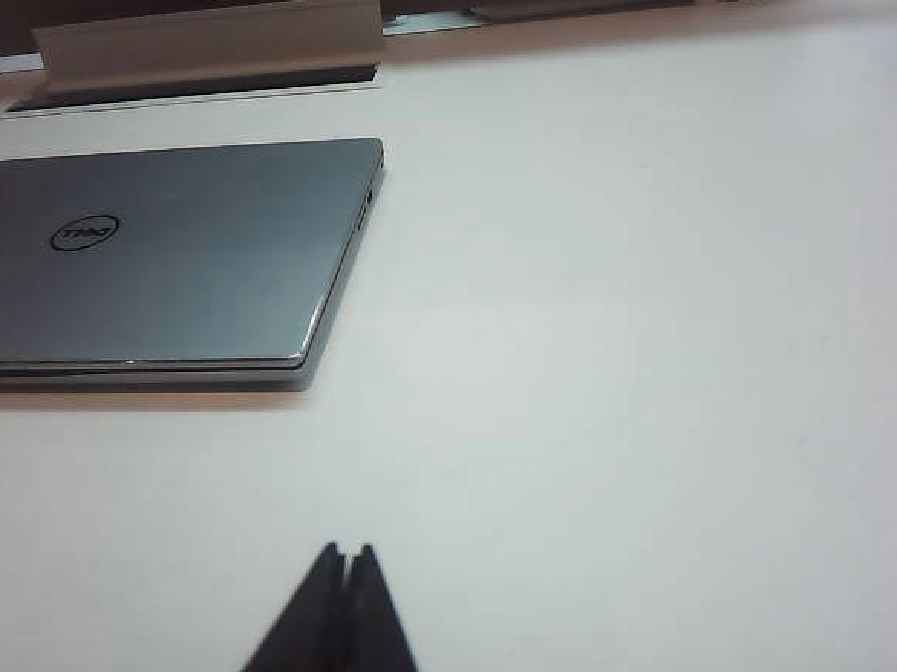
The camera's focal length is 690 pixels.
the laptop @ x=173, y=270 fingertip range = 12.0 in
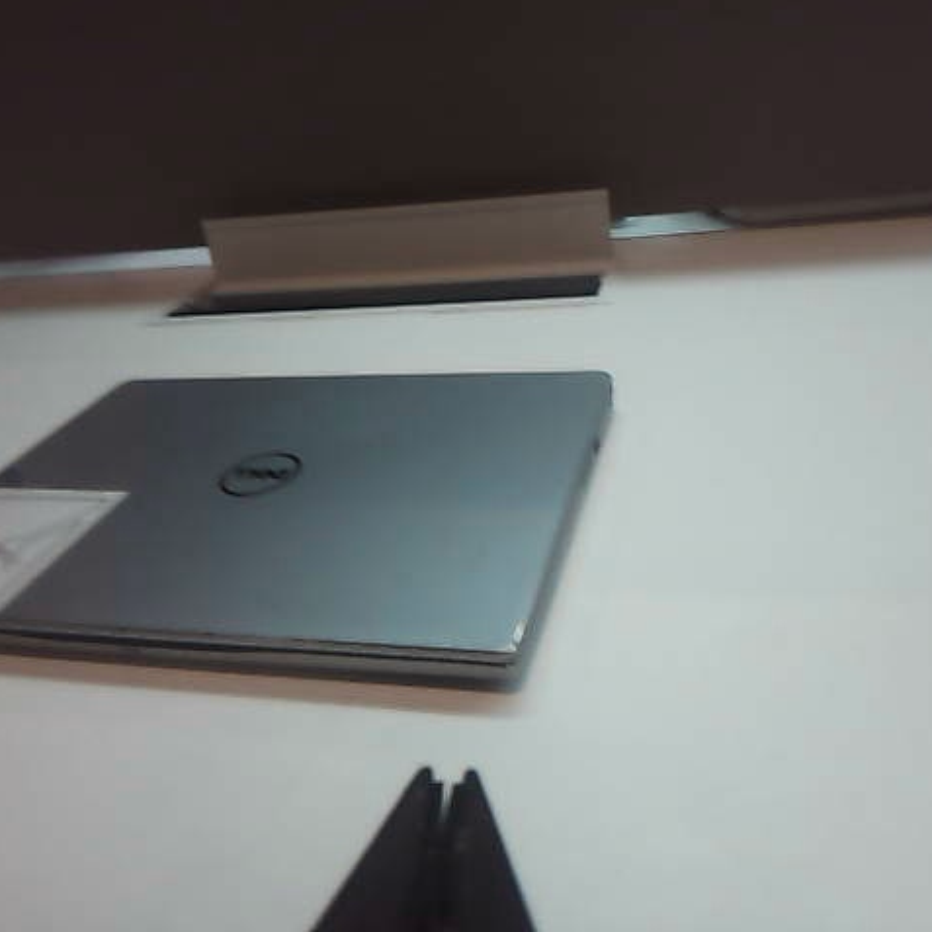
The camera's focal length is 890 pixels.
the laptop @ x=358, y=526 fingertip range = 12.0 in
